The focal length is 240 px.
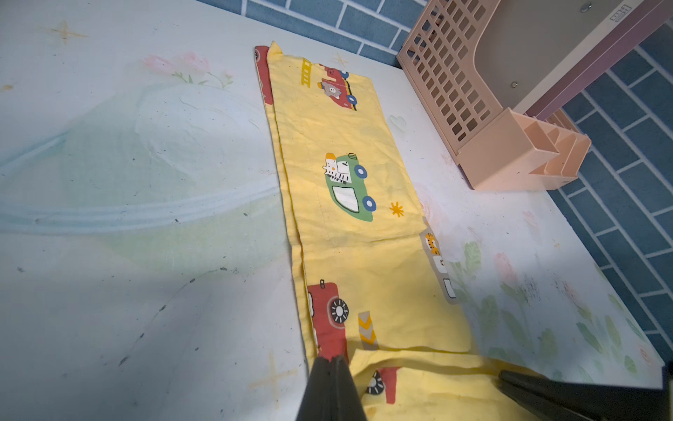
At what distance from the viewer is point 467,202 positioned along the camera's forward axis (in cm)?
35.7

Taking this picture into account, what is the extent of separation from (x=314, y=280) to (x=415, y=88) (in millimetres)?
419

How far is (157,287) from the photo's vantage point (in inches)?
6.08

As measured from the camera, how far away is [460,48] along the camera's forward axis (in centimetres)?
37.3

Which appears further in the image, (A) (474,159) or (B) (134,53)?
(A) (474,159)

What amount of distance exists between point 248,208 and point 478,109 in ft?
1.18

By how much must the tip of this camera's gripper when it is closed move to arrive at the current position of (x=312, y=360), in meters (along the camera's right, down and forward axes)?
(-0.013, 0.044, 0.075)

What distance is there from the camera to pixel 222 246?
18.2 cm

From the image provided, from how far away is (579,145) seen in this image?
1.519ft

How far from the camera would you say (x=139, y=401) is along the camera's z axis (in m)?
0.13

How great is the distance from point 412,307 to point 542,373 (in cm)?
19.4

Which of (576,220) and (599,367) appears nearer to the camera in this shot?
(599,367)

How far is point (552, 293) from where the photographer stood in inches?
13.78

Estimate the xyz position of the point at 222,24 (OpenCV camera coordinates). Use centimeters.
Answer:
(-13.8, -23.7, 30.2)

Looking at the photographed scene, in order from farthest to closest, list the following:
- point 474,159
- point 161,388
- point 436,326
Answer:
point 474,159 > point 436,326 > point 161,388

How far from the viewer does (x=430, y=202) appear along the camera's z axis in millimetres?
316

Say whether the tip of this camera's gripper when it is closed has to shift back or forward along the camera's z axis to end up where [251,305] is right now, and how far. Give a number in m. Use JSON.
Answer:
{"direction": "forward", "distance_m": 0.077}

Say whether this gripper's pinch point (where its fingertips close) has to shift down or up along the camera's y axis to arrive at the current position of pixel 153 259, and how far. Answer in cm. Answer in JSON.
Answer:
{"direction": "up", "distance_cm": 2.7}

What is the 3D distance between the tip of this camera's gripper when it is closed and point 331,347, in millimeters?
90

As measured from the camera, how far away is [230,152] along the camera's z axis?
0.725 ft

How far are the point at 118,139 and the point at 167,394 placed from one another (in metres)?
0.18

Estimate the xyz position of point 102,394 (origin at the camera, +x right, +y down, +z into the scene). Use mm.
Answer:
(-121, 86, 124)

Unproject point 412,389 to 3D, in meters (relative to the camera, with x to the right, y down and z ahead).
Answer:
(0.065, 0.124, 0.185)

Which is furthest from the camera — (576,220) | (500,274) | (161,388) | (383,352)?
(576,220)

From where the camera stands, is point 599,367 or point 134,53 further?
point 599,367

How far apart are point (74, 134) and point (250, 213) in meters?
0.14

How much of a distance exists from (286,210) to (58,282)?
148 millimetres
